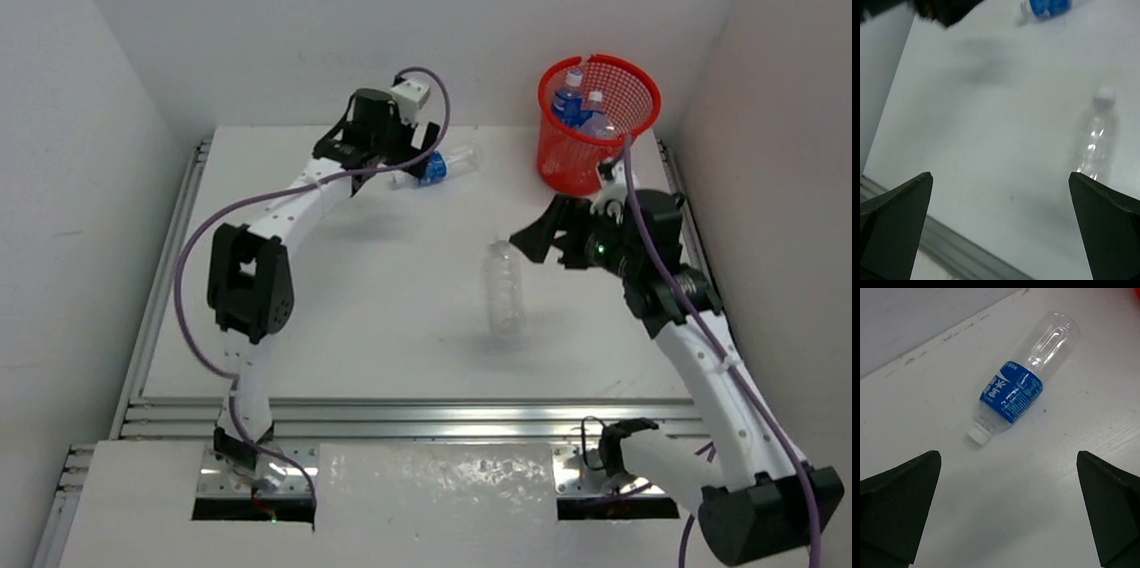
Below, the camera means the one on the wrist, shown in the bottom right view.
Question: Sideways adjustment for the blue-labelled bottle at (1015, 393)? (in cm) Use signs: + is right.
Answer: +0.4

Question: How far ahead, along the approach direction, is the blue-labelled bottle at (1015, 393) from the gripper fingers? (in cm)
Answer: 14.1

